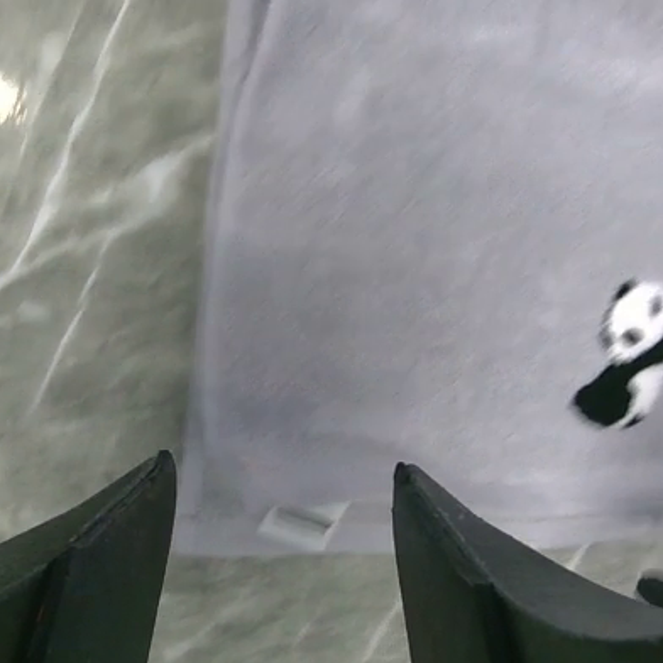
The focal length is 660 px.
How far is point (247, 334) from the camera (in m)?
0.227
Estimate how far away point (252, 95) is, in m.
0.206
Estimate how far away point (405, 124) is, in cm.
22.8
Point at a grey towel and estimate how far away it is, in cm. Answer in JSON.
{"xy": [501, 202], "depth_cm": 25.1}
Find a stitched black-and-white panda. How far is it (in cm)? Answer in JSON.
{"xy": [621, 396], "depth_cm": 30.4}
